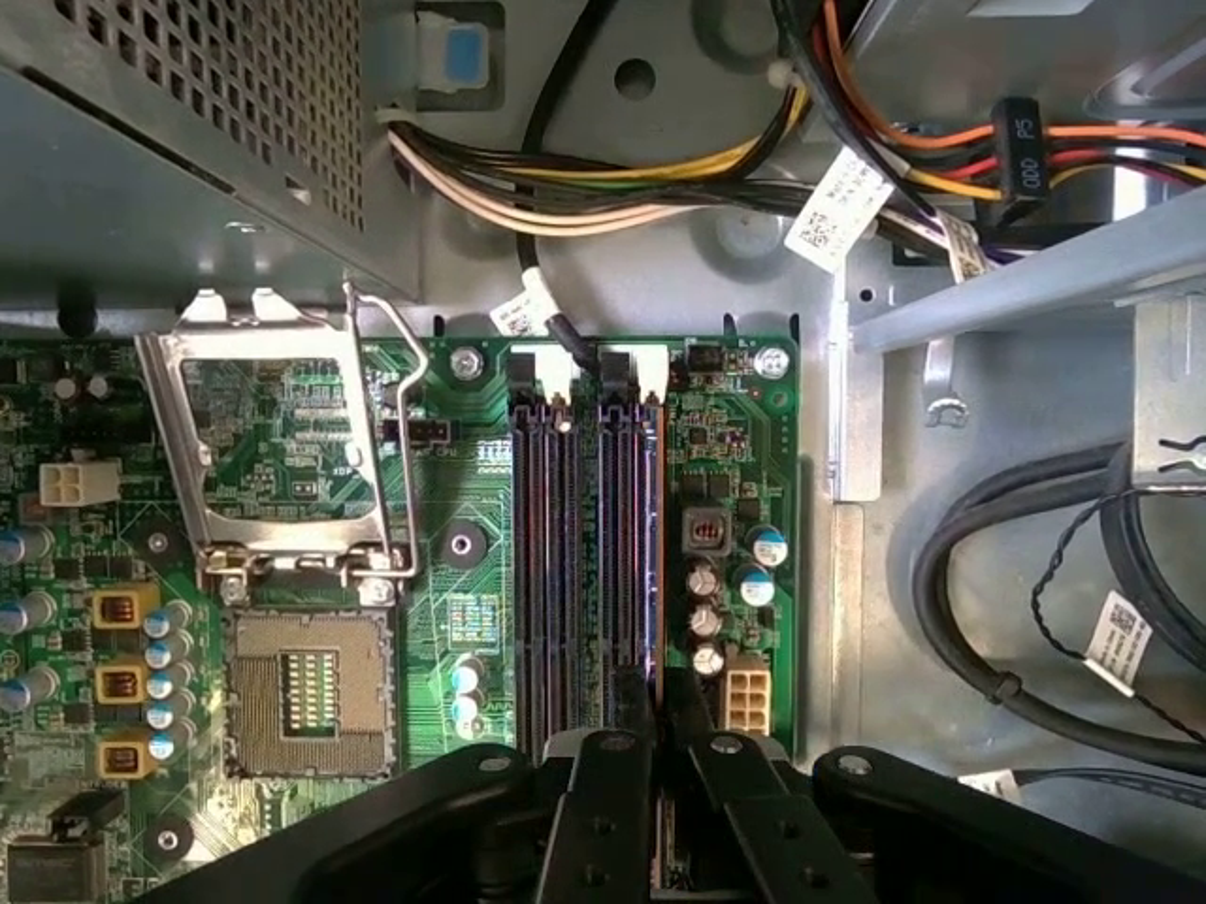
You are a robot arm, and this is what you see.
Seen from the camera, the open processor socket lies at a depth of 7.1 inches.
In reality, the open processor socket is 1.6 inches wide.
